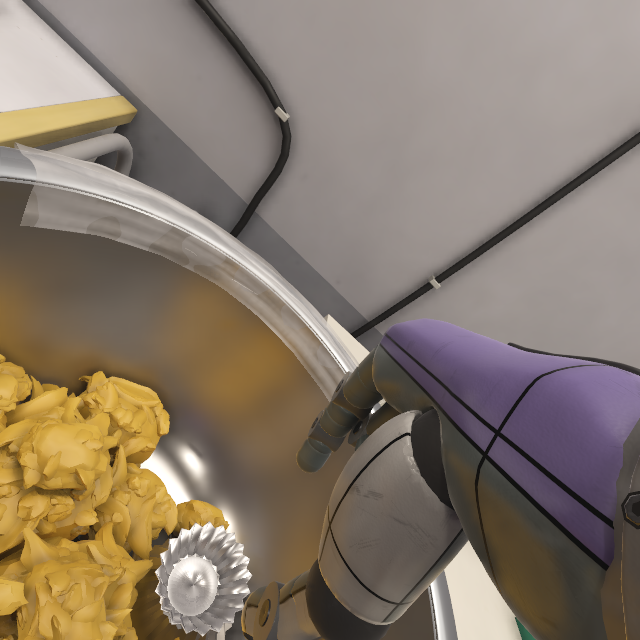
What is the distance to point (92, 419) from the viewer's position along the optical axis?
0.231 metres

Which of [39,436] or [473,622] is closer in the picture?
[39,436]

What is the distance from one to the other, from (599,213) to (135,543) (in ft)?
3.023

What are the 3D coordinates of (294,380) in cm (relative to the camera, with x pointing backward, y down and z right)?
(-30.1, 4.5, -1.9)

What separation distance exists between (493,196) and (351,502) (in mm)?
831

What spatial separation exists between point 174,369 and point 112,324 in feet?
0.176

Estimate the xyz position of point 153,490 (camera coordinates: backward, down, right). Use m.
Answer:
(-0.244, 0.102, -0.100)

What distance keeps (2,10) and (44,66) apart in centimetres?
11.3

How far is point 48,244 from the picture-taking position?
208 mm

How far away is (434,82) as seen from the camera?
0.706 m

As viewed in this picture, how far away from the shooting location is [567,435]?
59 mm

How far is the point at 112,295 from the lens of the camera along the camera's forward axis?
25.1 centimetres

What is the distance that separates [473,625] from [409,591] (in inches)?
23.87

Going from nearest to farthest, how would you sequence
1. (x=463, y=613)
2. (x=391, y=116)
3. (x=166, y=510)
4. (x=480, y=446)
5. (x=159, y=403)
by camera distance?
(x=480, y=446)
(x=166, y=510)
(x=159, y=403)
(x=463, y=613)
(x=391, y=116)

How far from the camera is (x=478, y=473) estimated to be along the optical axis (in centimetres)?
6.6

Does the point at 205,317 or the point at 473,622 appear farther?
the point at 473,622

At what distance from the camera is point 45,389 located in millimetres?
234

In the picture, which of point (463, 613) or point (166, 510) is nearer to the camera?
point (166, 510)

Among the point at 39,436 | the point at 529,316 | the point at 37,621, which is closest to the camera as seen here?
the point at 37,621

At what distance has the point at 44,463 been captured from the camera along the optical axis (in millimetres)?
184

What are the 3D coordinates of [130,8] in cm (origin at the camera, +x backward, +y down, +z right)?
(-69.4, -53.0, -32.2)

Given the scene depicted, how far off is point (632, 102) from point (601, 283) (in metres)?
0.348

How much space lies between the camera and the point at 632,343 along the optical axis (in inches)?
36.96
